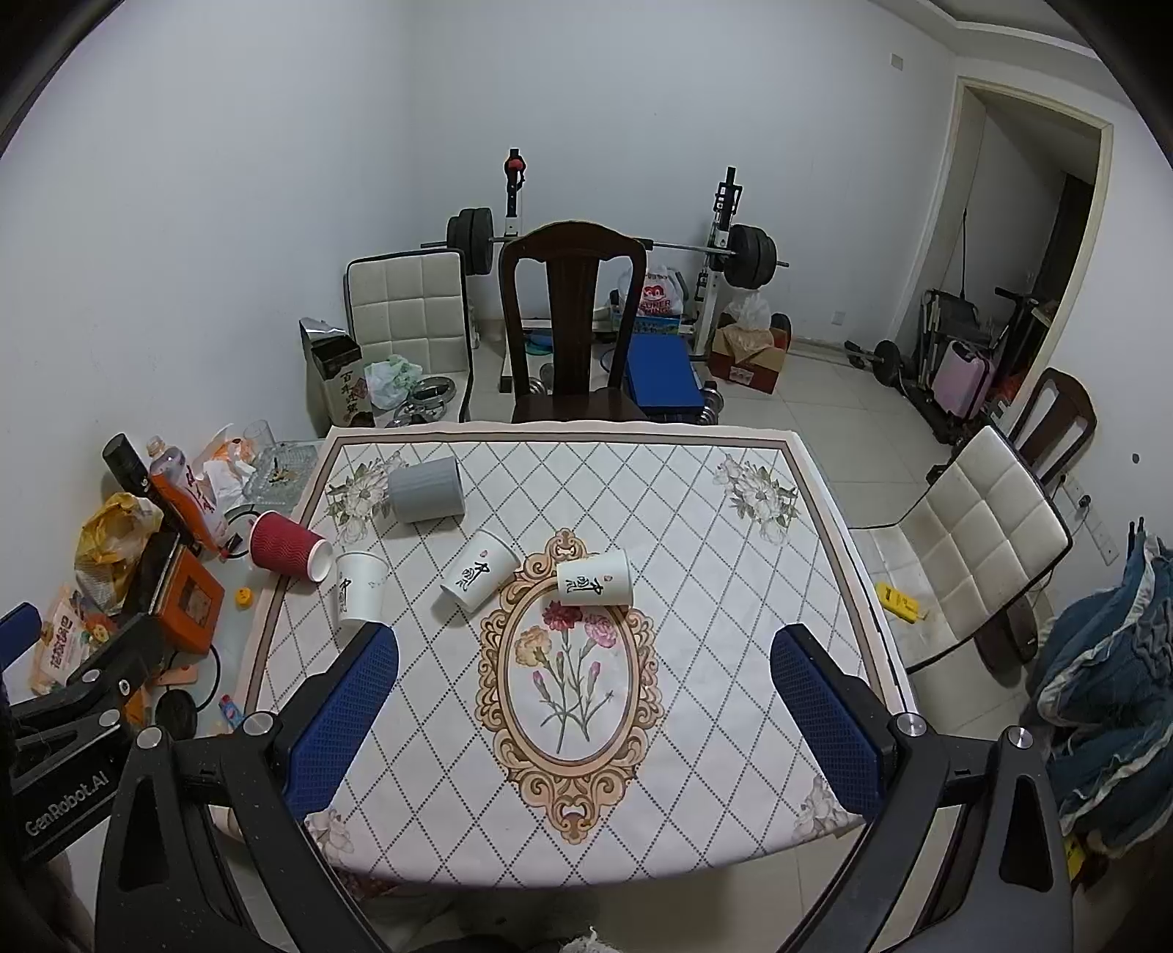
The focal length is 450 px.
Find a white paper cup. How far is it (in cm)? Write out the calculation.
Position in the image: (596, 580)
Endpoints: (558, 583), (630, 576)
Span in pixels = √((630 − 558)² + (583 − 576)²) = 72 px
Real span ≈ 8.6 cm
Depth = focal length × real span ÷ span in pixels = 450 × 8.6 ÷ 72 = 53.8 cm
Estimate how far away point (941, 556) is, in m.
0.910
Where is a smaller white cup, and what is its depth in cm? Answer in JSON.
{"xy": [364, 574], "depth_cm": 51.3}
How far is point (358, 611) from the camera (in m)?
0.488
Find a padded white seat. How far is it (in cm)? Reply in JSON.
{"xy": [409, 299], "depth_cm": 128.8}
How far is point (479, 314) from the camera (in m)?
2.347
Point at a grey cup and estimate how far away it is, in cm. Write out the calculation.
Position in the image: (425, 491)
Endpoints: (419, 464), (430, 519)
Span in pixels = √((430 − 419)² + (519 − 464)²) = 56 px
Real span ≈ 7.9 cm
Depth = focal length × real span ÷ span in pixels = 450 × 7.9 ÷ 56 = 63.5 cm
